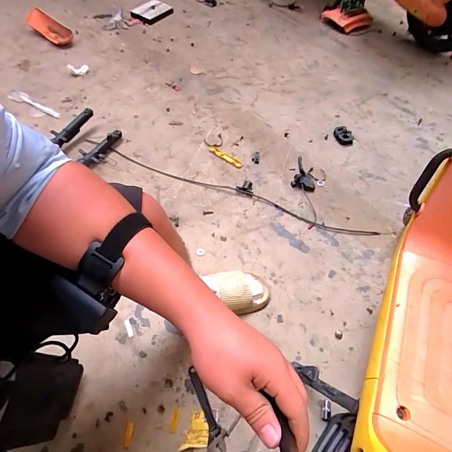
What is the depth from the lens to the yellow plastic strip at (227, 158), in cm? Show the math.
Edge pixels: (209, 146), (242, 167)
Actual span across the view: about 14.4 cm
Span in the image = sqrt((242 - 209)^2 + (167 - 146)^2) = 39 px
Focal length: about 300 px
Depth = focal length * actual span / span in the image = 300 * 14.4 / 39 = 110.8 cm
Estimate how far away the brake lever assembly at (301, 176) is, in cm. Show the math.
Edge pixels: (301, 157), (292, 187)
Actual span across the view: about 11.3 cm
Span in the image = sqrt((301 - 292)^2 + (187 - 157)^2) = 31 px
Depth = focal length * actual span / span in the image = 300 * 11.3 / 31 = 109.4 cm
